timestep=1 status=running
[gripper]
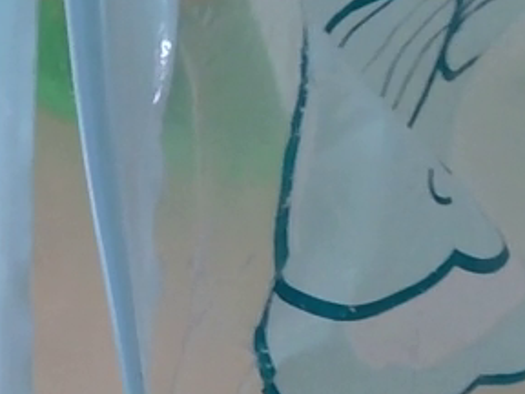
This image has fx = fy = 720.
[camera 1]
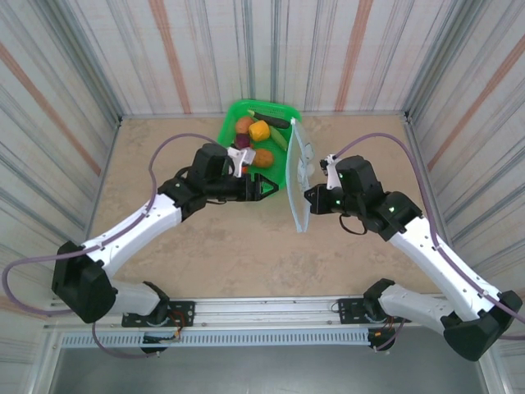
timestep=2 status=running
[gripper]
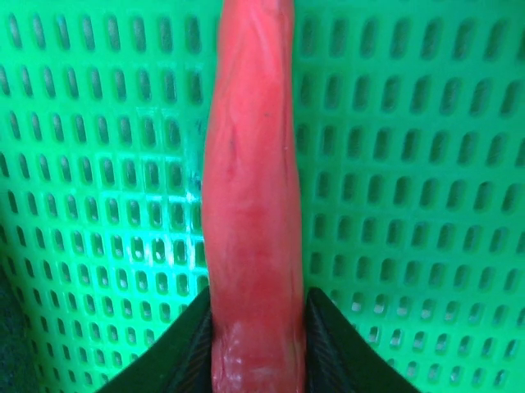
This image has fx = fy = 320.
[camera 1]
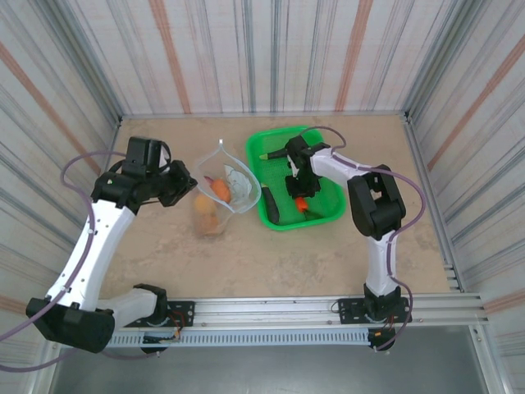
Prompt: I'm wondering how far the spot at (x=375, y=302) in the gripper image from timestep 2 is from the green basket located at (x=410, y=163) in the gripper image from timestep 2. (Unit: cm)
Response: 4.4cm

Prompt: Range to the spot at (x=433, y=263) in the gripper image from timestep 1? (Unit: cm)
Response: 31.0cm

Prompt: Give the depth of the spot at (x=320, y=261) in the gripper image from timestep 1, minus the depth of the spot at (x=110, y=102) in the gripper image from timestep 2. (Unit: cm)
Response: 22.6cm

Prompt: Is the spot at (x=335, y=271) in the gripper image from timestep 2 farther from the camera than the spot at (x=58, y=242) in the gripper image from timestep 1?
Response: no

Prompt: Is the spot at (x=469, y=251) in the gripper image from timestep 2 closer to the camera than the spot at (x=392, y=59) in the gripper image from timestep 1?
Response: yes

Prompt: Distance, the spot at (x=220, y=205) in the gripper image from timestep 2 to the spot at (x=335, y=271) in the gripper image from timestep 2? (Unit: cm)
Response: 4.3cm

